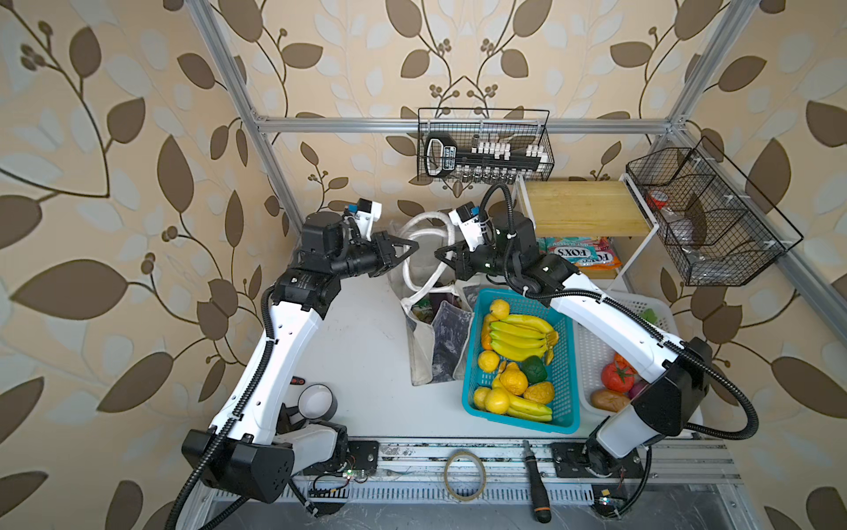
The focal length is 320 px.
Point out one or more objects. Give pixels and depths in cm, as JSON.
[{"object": "small yellow lemon", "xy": [488, 361], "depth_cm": 85.6}, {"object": "green bell pepper", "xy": [534, 366], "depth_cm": 83.3}, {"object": "black socket tool set", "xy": [488, 162], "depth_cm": 84.9}]
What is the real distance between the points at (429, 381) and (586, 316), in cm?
48.7
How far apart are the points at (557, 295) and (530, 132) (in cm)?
59.9
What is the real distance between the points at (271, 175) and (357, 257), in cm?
67.5
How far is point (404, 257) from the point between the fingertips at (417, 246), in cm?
4.7
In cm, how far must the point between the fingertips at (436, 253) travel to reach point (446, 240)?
5.2
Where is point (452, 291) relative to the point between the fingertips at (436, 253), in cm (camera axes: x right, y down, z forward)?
3.7, 8.7, 1.9
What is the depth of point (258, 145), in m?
0.96
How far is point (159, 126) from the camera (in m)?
0.65
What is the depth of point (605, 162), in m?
1.05
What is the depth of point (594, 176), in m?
1.09
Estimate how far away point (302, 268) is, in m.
0.54
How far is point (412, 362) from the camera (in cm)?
90.5
